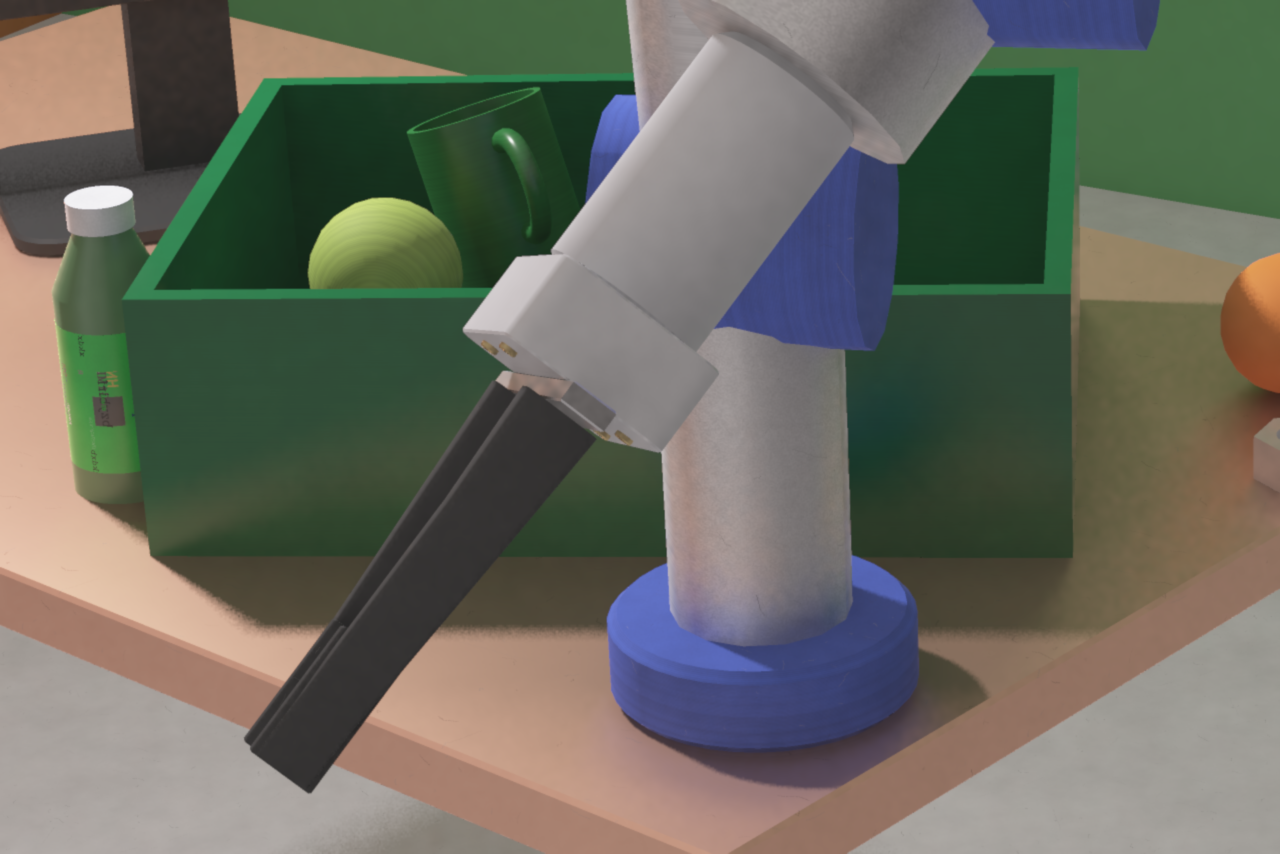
(1) How far does the mug at (496, 181) lie from the point of view of this shot (metres)?
Solution: 1.80
(2) Say the depth of pixel (115, 366). Report lengths in metres.
Solution: 1.73
(3) What distance is the bottle at (99, 342) from the camera at (metres)?
Solution: 1.73
(4) How far is pixel (695, 508) from where the picture was taken (metres)?
Solution: 1.50
(5) Depth reading at pixel (320, 50) (metres)?
Solution: 2.37
(6) how about pixel (130, 11), is it farther than 1.1 m from the camera
Answer yes or no.
Solution: yes
